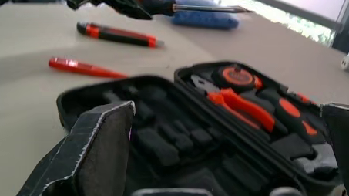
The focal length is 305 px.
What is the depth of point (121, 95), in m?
0.358
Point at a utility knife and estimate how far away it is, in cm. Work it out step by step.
Position in the image: (117, 35)
Edge pixels: (76, 27), (163, 45)
Size in the image = √((163 - 76)² + (45 - 27)²) = 89 px
Actual size ≈ 15.4 cm
Depth = focal length · actual size / size in the image = 305 · 15.4 / 89 = 52.8 cm
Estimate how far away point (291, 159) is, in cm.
31.5
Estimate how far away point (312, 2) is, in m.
0.913
